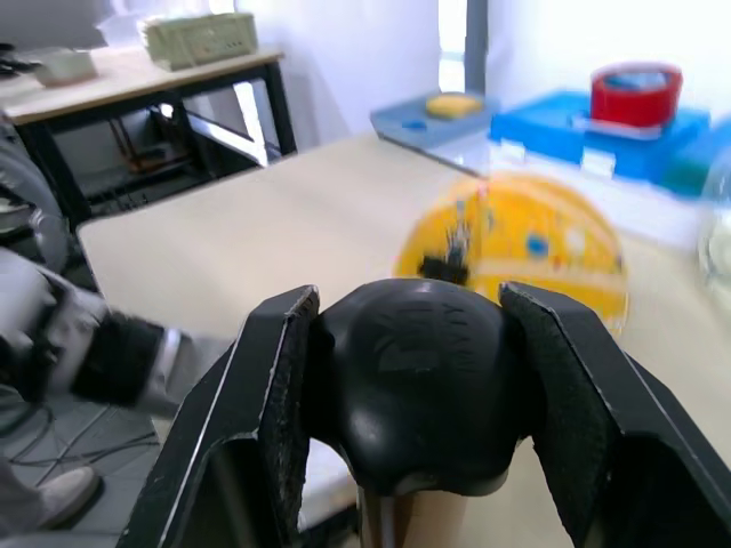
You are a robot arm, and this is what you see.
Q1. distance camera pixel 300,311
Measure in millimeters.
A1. 83

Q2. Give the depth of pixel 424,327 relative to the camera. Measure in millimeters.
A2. 81

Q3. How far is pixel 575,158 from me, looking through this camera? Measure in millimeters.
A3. 530

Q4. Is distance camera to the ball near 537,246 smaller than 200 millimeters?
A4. No.

